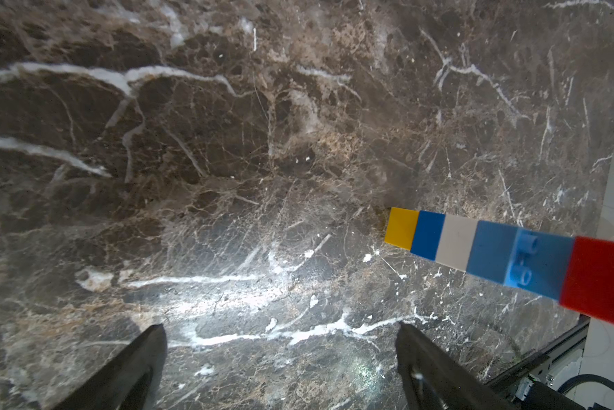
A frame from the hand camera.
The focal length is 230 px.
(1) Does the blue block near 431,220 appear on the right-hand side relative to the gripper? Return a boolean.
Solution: true
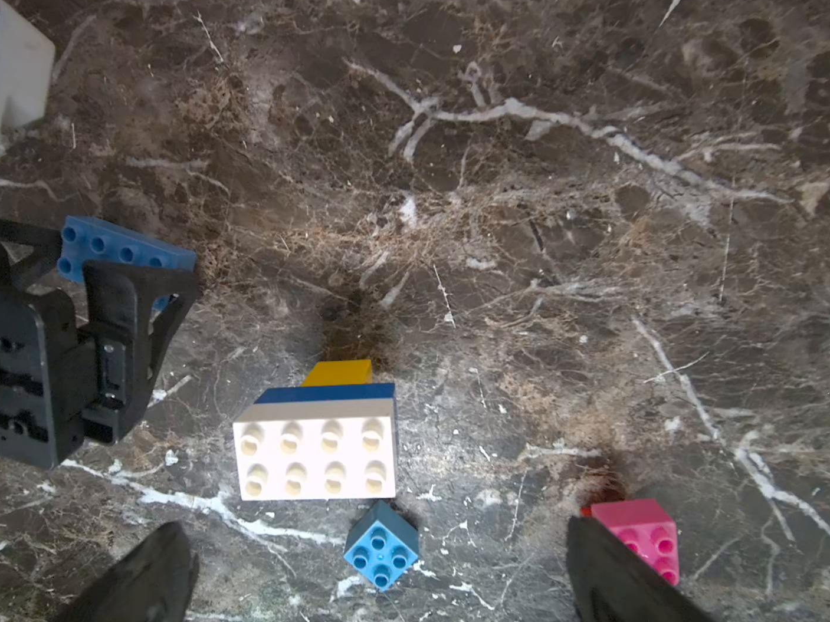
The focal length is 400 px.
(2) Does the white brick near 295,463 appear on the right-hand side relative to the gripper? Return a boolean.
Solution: false
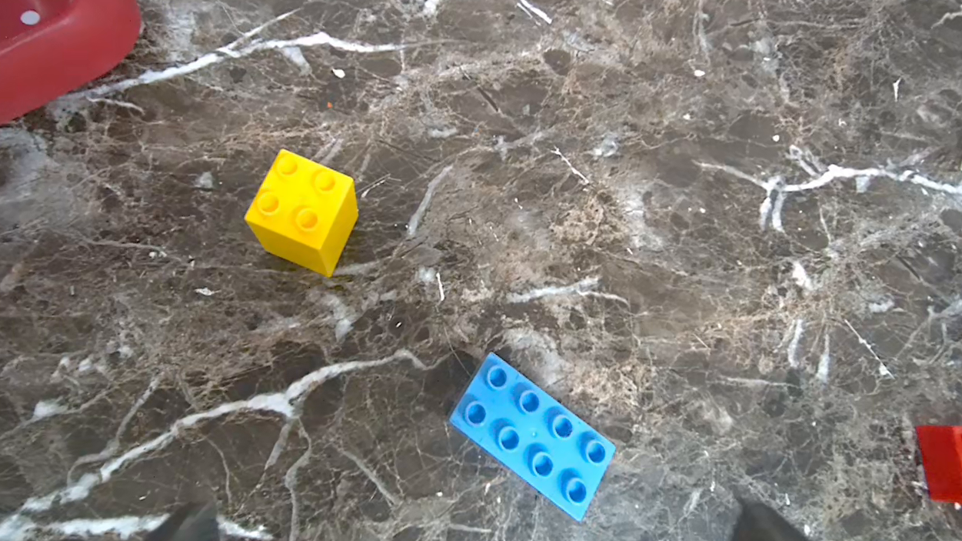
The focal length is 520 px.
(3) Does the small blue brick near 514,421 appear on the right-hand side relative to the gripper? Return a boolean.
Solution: true
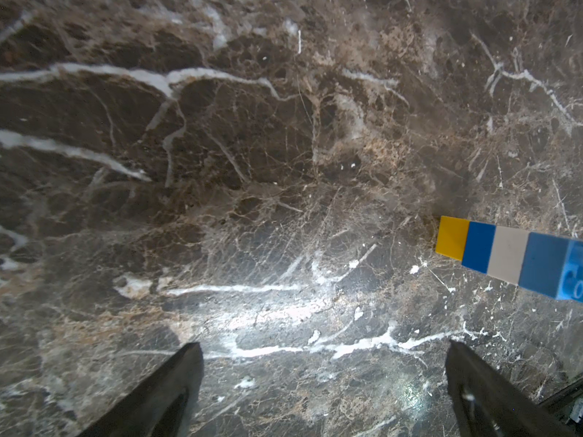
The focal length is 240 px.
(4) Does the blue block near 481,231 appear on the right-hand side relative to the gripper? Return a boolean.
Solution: true
